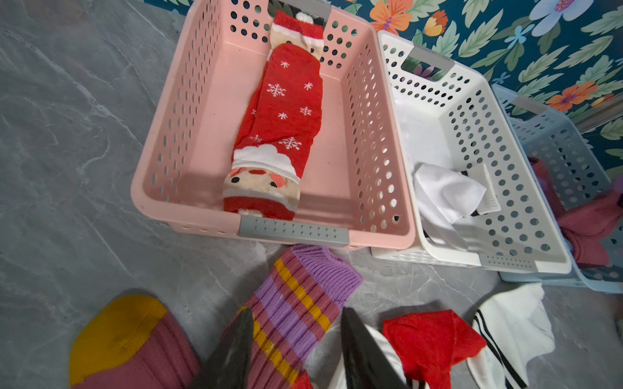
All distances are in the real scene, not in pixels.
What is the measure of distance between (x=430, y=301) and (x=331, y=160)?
20.4cm

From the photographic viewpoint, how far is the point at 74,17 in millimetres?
256

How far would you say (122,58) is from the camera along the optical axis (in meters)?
0.255

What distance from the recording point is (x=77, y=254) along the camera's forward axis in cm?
17.4

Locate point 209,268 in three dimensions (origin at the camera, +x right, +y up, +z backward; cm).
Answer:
(-8.4, -6.2, -20.0)

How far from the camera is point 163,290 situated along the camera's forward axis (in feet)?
0.599

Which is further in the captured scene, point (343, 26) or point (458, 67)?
point (458, 67)

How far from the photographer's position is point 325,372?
19.7cm

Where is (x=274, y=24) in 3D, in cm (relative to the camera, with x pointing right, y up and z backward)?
(-3.5, 21.5, -29.0)

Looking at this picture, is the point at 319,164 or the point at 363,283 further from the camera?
the point at 319,164

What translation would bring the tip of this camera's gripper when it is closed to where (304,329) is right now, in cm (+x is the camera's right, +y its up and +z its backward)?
(0.3, -6.4, -10.3)

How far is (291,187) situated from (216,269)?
0.101m

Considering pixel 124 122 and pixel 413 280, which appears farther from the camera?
pixel 413 280

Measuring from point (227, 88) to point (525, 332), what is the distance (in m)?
0.492

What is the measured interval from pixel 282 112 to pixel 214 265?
180 millimetres

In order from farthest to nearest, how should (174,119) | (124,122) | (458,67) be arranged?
(458,67)
(124,122)
(174,119)

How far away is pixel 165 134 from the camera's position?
0.158 m

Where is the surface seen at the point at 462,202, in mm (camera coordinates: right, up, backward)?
(210, -8, -283)

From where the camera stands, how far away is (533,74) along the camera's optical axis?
1.461ft

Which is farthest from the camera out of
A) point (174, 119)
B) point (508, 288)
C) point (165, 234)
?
point (508, 288)

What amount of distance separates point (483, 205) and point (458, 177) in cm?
6.4

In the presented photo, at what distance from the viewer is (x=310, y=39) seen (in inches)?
11.75

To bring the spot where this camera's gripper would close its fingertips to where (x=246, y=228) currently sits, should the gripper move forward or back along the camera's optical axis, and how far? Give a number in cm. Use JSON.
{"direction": "forward", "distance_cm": 4.6}

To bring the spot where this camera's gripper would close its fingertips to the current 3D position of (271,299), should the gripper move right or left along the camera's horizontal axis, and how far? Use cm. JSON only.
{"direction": "left", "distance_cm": 2.7}

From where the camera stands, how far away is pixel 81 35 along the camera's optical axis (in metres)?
0.250

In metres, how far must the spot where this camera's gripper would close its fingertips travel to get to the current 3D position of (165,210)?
0.097

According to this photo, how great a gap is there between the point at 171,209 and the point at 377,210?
0.185m
